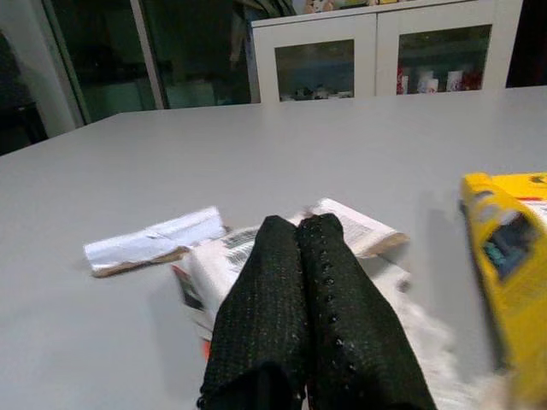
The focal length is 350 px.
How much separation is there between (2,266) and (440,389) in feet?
0.964

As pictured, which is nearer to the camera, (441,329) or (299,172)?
(441,329)

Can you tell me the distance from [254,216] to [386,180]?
5.17 inches

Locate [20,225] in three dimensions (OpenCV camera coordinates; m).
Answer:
(-0.234, 0.022, 0.317)

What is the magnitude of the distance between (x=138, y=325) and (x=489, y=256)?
0.190 meters

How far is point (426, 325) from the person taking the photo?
0.522ft

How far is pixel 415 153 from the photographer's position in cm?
38.3

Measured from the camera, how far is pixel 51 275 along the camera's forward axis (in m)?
0.240

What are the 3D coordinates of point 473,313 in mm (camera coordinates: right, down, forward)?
(97, 55, 168)

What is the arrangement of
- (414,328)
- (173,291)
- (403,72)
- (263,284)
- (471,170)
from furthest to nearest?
(403,72), (471,170), (173,291), (414,328), (263,284)

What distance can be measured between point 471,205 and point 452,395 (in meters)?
0.142

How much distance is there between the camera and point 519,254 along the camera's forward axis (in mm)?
159

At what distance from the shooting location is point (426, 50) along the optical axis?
3.363 ft

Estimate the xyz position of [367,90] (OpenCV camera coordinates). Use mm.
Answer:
(291, -348, 1081)

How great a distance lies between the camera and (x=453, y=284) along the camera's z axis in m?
0.189

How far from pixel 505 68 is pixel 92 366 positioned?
1208 mm

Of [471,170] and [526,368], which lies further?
[471,170]

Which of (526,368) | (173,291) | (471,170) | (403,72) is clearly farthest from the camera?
(403,72)

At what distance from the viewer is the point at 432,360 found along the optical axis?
140 mm

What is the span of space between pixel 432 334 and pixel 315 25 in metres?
1.039

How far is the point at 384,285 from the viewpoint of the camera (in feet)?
0.590

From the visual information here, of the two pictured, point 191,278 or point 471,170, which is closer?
point 191,278

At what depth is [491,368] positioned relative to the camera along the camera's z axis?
13.9 centimetres
